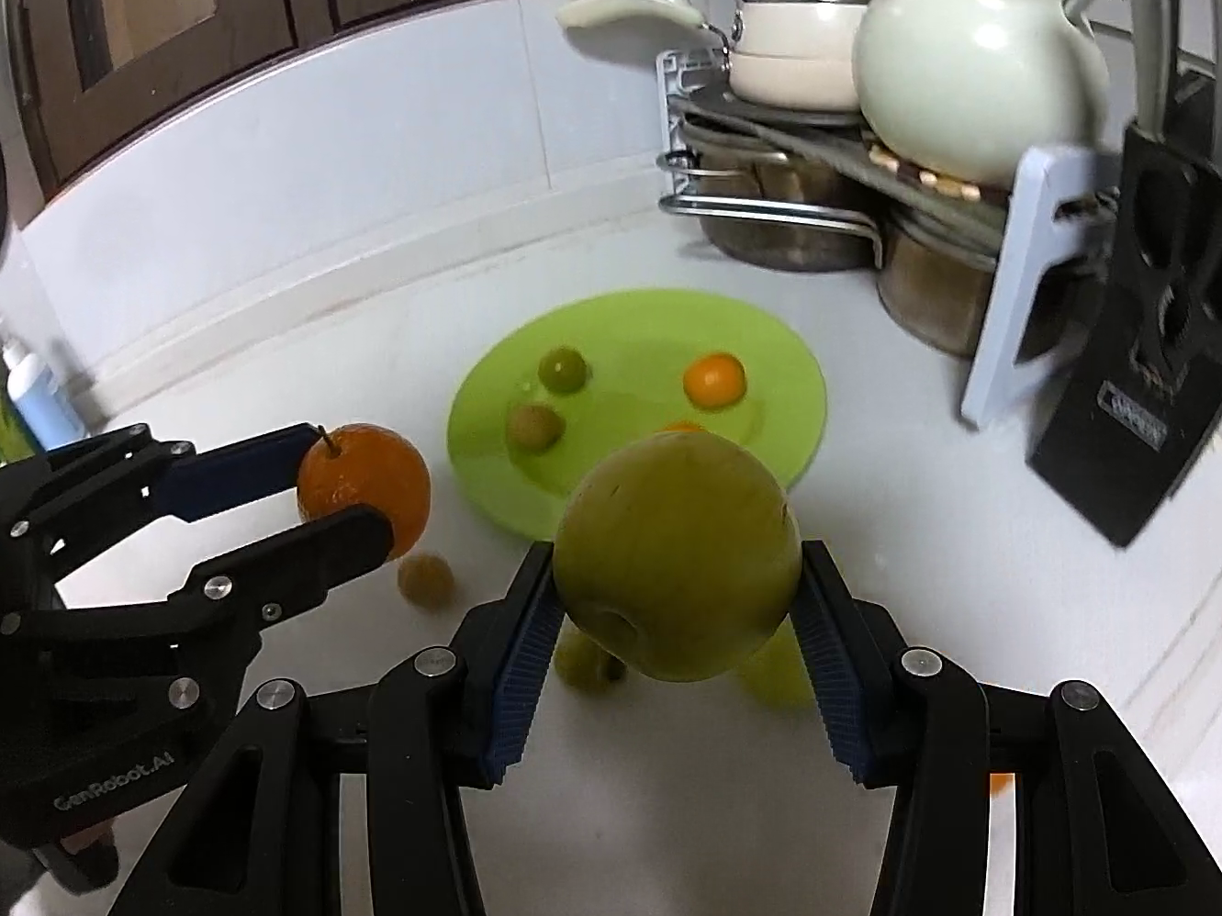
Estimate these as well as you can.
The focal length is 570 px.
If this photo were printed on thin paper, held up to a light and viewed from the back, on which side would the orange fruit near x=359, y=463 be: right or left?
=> right
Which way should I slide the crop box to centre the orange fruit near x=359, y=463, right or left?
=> left
